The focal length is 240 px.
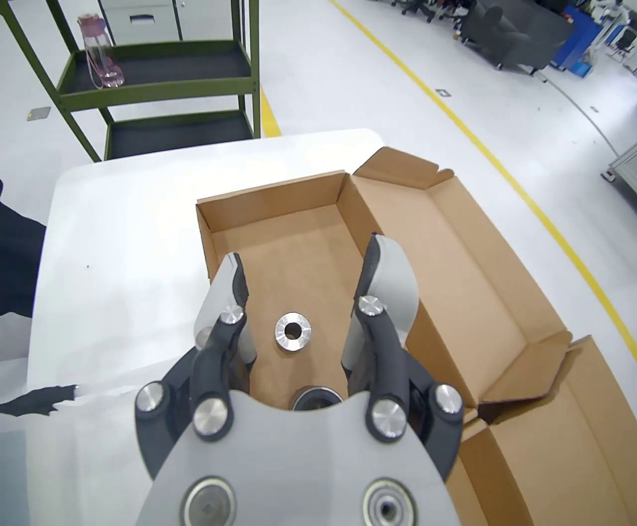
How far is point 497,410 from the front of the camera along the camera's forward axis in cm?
21.3

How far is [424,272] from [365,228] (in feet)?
0.31

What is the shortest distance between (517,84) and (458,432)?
3428 mm

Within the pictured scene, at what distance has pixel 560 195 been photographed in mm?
1429

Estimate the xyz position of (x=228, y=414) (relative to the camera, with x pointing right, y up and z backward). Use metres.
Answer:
(-0.020, -0.040, -0.057)

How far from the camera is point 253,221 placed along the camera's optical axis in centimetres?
35.9

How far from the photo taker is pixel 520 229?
4.051 feet

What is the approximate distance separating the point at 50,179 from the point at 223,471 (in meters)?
1.61

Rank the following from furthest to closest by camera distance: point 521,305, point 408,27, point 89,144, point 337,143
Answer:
point 408,27
point 89,144
point 337,143
point 521,305

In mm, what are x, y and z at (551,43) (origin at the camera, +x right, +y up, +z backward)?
(2463, 2146, -2071)

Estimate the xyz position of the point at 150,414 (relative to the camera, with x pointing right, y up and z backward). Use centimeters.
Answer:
(-4.4, -4.4, -6.3)

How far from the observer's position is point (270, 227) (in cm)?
36.0

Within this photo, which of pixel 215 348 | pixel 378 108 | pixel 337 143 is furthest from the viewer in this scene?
pixel 378 108

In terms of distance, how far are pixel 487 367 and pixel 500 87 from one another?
116.44 inches

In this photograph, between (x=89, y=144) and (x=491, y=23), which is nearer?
(x=89, y=144)

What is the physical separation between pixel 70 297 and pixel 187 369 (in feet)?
1.12

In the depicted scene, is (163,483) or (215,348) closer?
(163,483)

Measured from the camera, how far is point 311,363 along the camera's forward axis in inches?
10.98

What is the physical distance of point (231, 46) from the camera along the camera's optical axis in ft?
3.17

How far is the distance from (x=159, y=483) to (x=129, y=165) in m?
0.49

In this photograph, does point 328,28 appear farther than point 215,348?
Yes

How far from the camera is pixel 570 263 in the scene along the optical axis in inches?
46.15

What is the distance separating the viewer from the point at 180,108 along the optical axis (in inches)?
54.00
